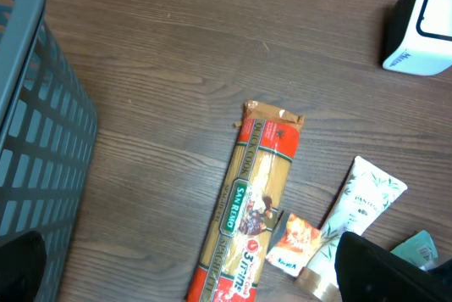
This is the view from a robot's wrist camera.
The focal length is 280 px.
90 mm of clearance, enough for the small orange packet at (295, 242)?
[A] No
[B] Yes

B

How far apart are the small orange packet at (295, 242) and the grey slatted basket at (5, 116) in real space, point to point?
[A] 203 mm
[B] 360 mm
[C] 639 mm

B

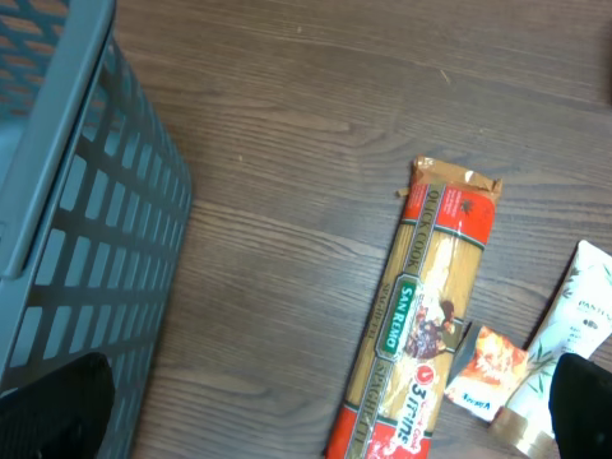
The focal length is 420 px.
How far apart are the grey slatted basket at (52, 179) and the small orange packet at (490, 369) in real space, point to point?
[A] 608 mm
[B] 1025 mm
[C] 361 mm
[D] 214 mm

C

